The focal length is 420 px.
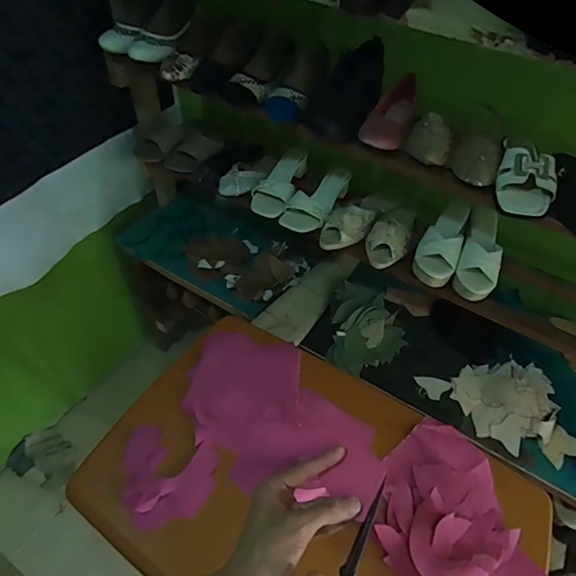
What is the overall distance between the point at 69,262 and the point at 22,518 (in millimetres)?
823

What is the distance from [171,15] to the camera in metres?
0.892

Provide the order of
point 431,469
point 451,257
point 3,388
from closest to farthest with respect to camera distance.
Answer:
1. point 431,469
2. point 451,257
3. point 3,388

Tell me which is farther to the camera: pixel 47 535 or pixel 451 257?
pixel 47 535

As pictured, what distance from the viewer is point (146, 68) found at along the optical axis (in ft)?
3.212

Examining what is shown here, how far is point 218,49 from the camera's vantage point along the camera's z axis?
817 millimetres

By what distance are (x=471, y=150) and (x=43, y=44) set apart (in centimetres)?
87.2

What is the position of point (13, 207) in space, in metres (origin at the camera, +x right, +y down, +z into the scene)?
(-0.624, -0.182, 0.964)

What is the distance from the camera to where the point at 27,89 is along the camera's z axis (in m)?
0.891

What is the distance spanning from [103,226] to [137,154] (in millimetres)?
284

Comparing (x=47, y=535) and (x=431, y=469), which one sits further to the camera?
(x=47, y=535)

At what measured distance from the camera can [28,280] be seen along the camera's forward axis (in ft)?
3.536

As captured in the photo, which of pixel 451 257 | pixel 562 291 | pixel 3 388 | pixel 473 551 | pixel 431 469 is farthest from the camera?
pixel 3 388

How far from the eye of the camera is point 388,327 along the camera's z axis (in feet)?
3.417

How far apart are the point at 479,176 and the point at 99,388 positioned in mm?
1418

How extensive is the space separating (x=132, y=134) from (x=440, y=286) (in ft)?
2.873

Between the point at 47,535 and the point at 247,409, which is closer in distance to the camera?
the point at 247,409

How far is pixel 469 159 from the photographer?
697mm

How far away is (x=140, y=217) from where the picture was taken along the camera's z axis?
4.150ft

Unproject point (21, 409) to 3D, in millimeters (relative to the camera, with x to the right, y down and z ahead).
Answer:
(-805, 368, 1279)

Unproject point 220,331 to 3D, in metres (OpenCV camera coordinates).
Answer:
(-0.141, 0.092, 0.890)

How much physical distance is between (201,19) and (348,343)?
79.7cm

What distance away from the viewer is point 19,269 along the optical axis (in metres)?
1.044
